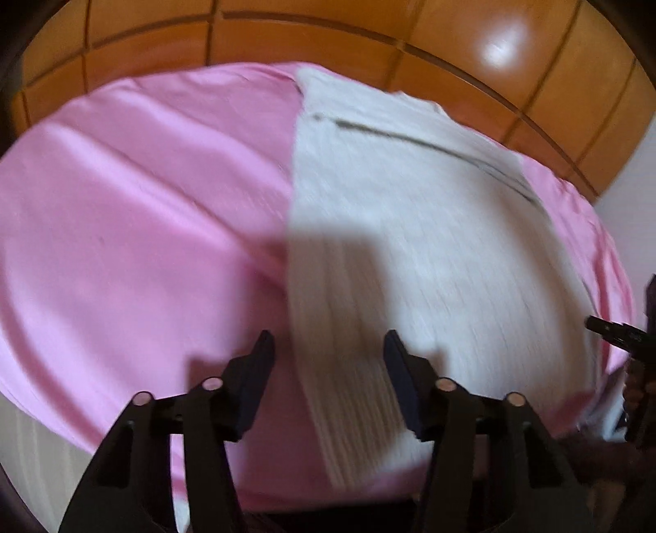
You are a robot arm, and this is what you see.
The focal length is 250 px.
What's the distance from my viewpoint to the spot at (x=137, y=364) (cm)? I'd estimate 10 cm.
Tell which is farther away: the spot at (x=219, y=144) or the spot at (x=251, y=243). The spot at (x=219, y=144) is the farther one.
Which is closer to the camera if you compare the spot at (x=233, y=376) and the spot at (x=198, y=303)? The spot at (x=233, y=376) is closer to the camera.
